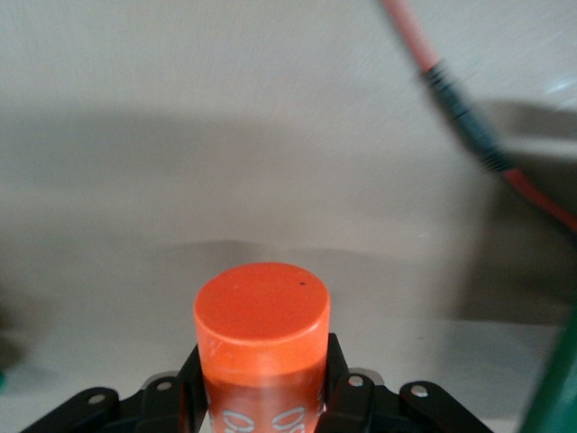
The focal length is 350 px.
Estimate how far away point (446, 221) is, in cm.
17.2
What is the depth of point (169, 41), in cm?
13.9
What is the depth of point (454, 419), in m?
0.09
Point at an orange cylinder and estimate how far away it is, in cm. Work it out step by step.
Location: (261, 315)
Edges: (198, 348), (326, 348)
Span in pixels = 326 − 198 = 128 px
Actual span ≈ 4.2 cm
Distance from the camera = focal length × actual span ÷ span in pixels = 350 × 4.2 ÷ 128 = 11.5 cm
